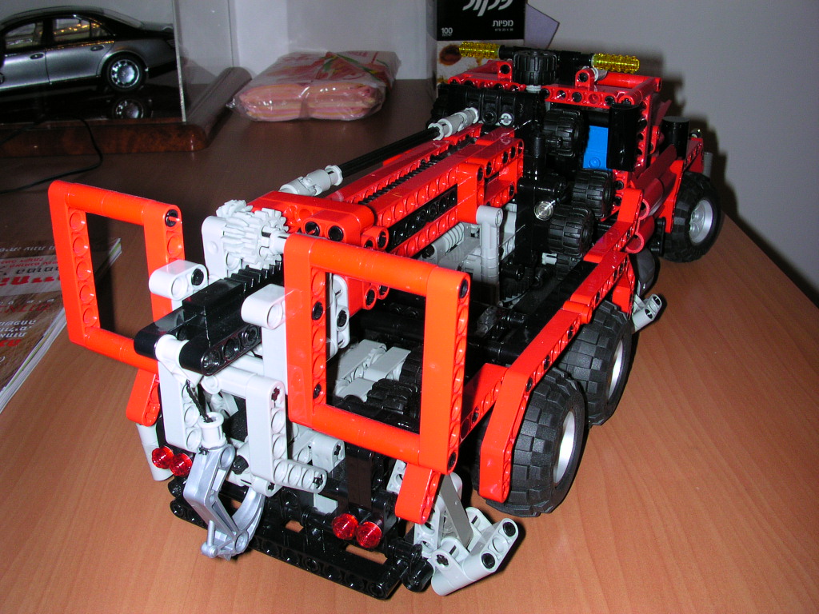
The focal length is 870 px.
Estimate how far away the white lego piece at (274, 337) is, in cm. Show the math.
Edges: (282, 286), (286, 389)
Real size ≈ 2.8 cm
Size in pixels = √((286 − 282)² + (389 − 286)²) = 103 px
Depth = focal length × real size / size in pixels = 870 × 2.8 / 103 = 23.7 cm
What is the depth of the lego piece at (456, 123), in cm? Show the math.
Edges: (428, 128), (476, 108)
Real size ≈ 2.3 cm
Size in pixels = √((476 − 428)² + (128 − 108)²) = 52 px
Depth = focal length × real size / size in pixels = 870 × 2.3 / 52 = 38.5 cm
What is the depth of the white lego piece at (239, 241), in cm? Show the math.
Edges: (202, 235), (287, 235)
Real size ≈ 2.5 cm
Size in pixels = 287 − 202 = 85 px
Depth = focal length × real size / size in pixels = 870 × 2.5 / 85 = 25.6 cm
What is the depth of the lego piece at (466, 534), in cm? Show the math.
Edges: (506, 518), (442, 596)
Real size ≈ 3.0 cm
Size in pixels = √((506 − 442)² + (596 − 518)²) = 101 px
Depth = focal length × real size / size in pixels = 870 × 3.0 / 101 = 25.8 cm
